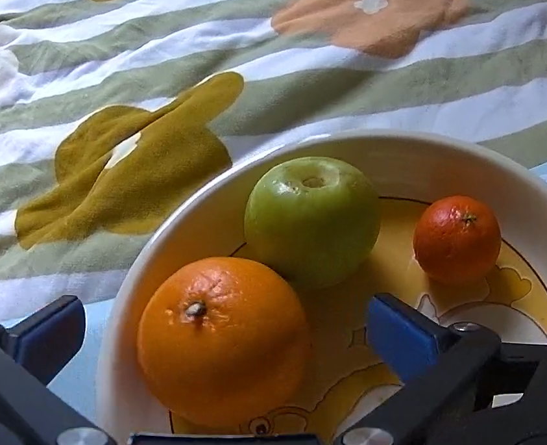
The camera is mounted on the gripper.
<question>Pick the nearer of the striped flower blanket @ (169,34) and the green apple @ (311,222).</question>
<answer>It's the green apple.</answer>
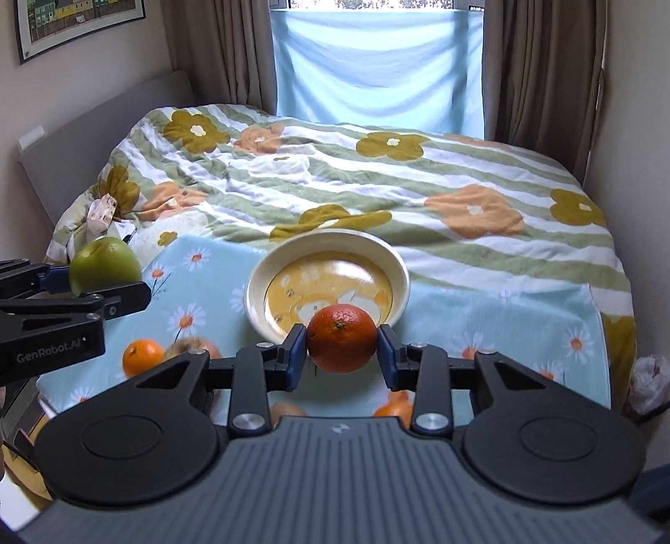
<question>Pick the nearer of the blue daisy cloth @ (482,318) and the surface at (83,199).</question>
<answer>It's the blue daisy cloth @ (482,318).</answer>
